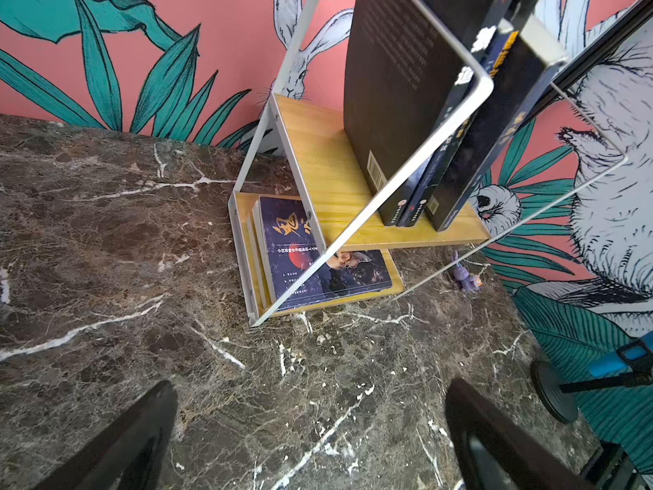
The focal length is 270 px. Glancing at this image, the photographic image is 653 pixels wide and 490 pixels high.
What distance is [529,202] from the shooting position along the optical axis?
0.807m

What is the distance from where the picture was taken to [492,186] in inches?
34.95

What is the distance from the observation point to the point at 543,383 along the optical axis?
0.635 meters

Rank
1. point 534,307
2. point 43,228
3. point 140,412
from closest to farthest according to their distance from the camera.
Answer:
point 140,412
point 43,228
point 534,307

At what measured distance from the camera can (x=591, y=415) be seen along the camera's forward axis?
716mm

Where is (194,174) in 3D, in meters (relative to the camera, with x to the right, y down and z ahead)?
(-0.231, -0.116, 0.461)

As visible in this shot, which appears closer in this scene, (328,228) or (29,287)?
(328,228)

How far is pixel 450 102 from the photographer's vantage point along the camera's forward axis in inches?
6.56

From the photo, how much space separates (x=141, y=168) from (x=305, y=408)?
0.415 metres

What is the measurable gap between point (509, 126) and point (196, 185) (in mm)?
434

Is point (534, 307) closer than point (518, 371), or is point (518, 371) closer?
point (518, 371)

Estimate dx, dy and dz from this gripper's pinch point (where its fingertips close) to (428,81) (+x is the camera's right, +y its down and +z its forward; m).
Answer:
(0.070, -0.145, 0.079)

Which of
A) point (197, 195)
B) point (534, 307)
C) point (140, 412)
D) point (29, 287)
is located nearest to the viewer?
point (140, 412)

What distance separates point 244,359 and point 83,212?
281mm

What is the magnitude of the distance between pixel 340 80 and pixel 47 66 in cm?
45.0

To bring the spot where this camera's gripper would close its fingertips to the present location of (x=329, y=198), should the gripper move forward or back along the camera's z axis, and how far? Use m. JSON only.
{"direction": "forward", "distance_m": 0.177}

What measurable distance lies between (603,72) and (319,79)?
692 millimetres

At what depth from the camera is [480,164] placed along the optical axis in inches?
8.59

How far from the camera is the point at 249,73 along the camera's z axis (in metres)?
0.448

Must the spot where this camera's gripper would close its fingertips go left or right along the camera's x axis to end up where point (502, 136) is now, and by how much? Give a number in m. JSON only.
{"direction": "right", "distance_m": 0.125}

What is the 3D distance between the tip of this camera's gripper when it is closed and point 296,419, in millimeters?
304

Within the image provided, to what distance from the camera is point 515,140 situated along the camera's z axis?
32.74 inches

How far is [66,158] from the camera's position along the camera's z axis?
0.364m

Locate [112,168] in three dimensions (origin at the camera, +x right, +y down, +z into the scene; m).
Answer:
(-0.325, -0.108, 0.393)

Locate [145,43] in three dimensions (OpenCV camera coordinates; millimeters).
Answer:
(-253, -262, 359)

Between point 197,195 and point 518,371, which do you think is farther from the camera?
point 518,371

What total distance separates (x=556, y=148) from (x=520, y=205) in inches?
6.14
